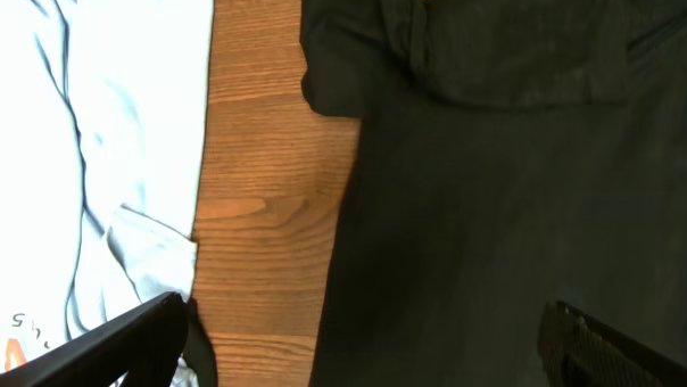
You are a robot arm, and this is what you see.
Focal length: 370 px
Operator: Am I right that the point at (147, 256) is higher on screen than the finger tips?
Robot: Yes.
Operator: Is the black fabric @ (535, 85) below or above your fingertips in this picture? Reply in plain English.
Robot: In the picture, the black fabric @ (535, 85) is above the fingertips.
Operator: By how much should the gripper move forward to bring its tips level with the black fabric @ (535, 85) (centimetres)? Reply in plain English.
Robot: The remaining forward travel before the fingers are even with the black fabric @ (535, 85) is 22.0 cm.
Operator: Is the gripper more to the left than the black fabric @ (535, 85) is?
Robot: Yes
